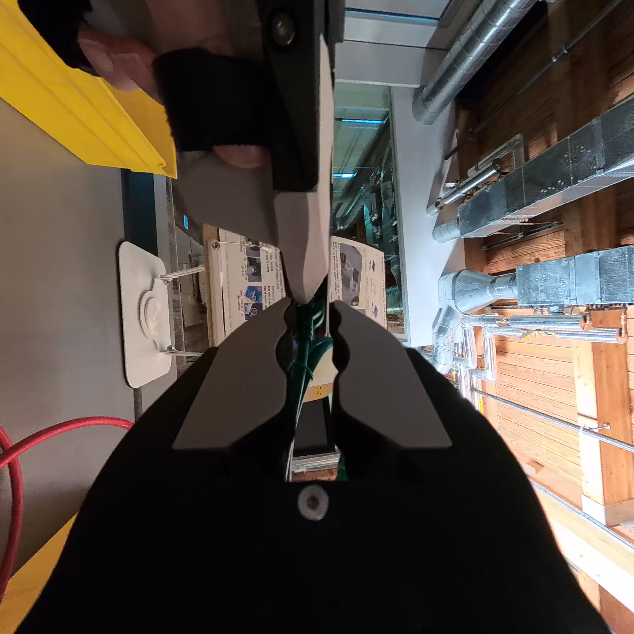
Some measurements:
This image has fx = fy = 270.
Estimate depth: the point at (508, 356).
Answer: Close to 295.5 cm.
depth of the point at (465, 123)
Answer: The depth is 310.3 cm.
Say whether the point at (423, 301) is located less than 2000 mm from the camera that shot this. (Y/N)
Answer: N.
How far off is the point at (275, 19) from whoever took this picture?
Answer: It's 6.4 cm away.
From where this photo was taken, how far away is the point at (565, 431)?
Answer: Close to 240.2 cm.
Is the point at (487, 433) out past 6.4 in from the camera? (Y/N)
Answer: N.
